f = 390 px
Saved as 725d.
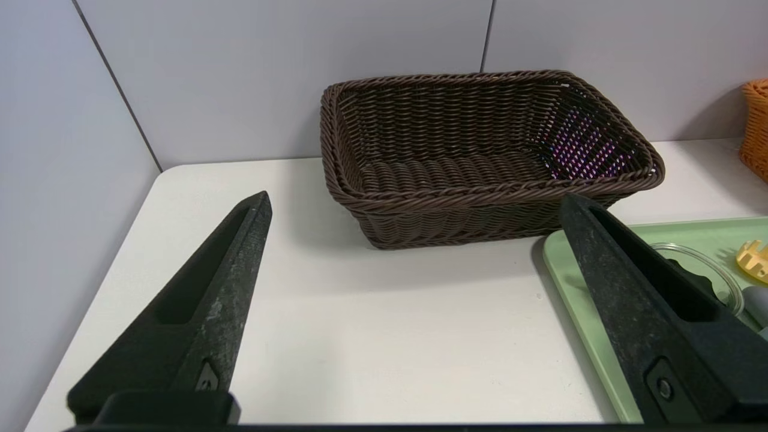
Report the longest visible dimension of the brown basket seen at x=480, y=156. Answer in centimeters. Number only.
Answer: 29.9
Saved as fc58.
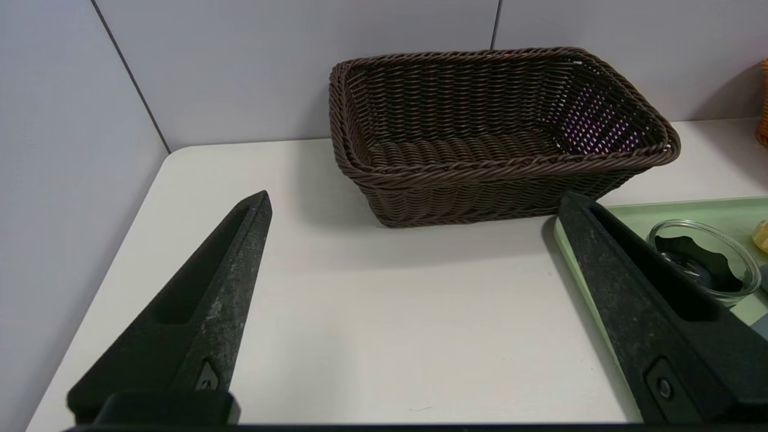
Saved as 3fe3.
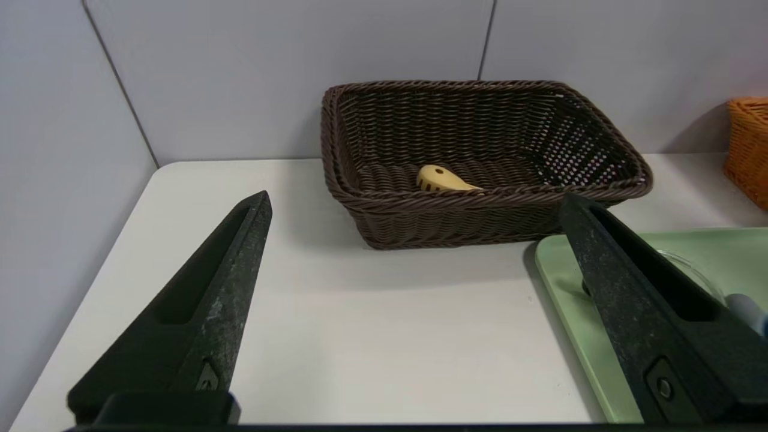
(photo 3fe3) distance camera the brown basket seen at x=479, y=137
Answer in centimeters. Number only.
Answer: 48.6
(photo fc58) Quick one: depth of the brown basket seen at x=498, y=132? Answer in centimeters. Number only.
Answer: 48.6
